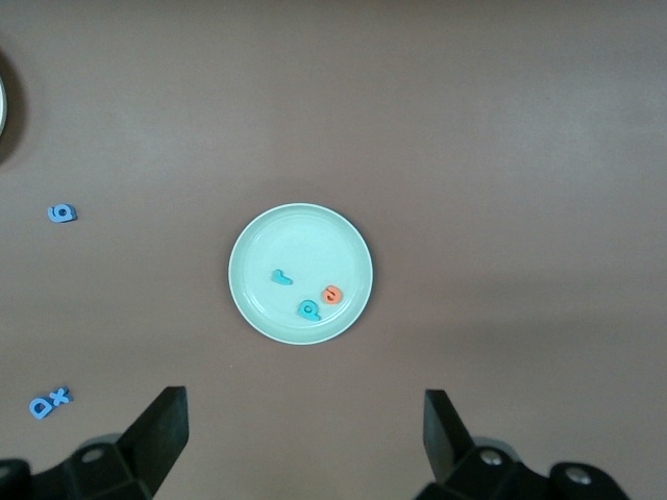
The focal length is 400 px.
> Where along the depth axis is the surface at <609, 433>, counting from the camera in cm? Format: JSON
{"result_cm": 61.1}
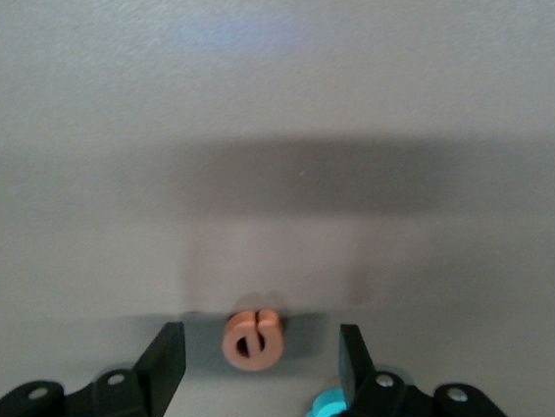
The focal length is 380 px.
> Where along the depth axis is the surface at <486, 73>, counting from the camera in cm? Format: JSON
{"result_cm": 13.6}
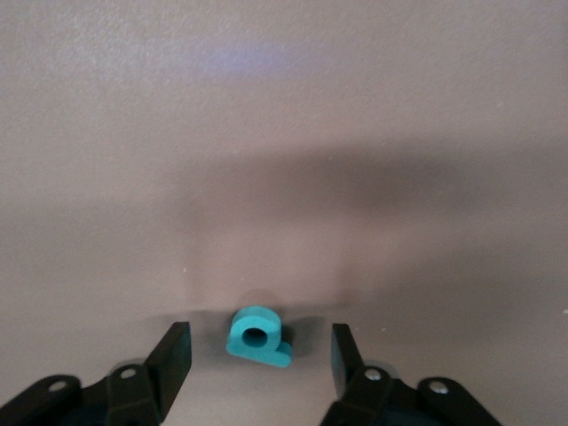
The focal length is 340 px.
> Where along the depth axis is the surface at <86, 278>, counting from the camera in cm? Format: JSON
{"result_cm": 16.0}
